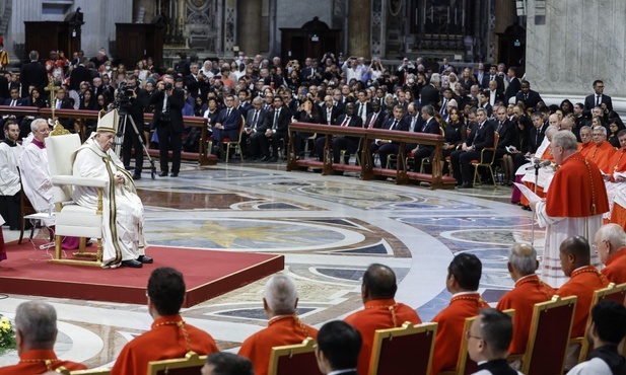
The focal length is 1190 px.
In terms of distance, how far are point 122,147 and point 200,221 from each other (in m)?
5.69

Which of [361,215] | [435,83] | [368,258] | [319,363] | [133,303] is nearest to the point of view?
[319,363]

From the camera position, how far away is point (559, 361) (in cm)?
705

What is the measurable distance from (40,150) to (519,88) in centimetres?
1421

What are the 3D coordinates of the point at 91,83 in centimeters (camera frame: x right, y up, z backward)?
(-483, 227, -2595)

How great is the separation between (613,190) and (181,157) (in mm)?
10184

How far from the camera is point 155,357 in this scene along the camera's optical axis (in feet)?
18.8

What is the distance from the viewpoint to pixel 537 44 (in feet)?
68.1

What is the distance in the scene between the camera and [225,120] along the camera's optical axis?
75.3ft

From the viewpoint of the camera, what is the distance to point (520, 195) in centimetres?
1702

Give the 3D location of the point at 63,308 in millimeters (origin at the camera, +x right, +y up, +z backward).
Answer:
(-2129, -1034, -10148)

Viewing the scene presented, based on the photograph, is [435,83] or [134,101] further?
[435,83]

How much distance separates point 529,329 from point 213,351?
2207 millimetres

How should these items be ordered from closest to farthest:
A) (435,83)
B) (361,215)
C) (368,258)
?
(368,258) → (361,215) → (435,83)

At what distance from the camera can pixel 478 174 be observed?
19703mm

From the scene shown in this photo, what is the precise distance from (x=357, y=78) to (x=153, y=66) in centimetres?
539

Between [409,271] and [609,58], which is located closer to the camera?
[409,271]

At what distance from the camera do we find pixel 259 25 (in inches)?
1463

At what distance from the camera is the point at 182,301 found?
5.98 metres

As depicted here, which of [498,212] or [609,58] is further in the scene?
[609,58]

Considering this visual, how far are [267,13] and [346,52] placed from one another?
9.13ft

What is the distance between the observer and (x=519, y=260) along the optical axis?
7.30 metres

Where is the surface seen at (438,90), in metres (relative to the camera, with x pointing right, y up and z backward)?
(2.72, 2.10, -25.75)
